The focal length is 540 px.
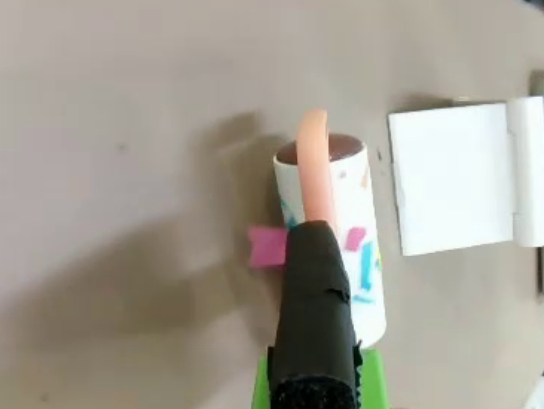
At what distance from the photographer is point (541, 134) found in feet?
1.115

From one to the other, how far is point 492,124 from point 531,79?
413 mm

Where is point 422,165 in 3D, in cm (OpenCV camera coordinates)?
(10.4, -2.8, 36.2)

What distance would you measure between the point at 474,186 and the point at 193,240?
22.3cm

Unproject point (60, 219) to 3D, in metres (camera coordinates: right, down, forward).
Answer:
(-0.075, 0.004, 0.181)

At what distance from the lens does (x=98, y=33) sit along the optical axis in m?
0.191

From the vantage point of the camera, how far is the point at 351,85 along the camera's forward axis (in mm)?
322

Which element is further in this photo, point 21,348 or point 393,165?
point 393,165

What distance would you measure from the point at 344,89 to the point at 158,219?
0.507ft

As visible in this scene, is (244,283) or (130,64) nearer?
(130,64)

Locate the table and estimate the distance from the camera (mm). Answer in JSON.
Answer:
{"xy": [54, 89], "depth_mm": 178}

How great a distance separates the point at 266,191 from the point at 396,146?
13.4 cm

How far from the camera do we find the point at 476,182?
361 mm

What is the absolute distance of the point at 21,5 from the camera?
0.545 feet

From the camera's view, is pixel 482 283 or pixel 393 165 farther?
pixel 482 283

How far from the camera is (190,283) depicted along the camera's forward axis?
22.7 cm

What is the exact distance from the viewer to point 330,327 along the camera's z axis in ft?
0.432

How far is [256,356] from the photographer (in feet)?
0.847

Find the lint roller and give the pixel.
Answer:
(335, 240)
